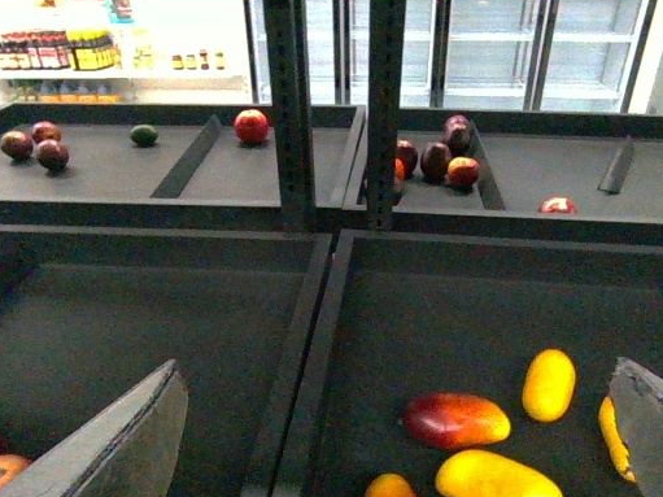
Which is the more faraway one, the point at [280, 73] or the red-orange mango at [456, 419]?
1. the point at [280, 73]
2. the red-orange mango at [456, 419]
1
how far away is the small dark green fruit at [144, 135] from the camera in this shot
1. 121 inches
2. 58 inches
2
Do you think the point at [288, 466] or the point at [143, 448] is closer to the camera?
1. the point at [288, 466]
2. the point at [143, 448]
2
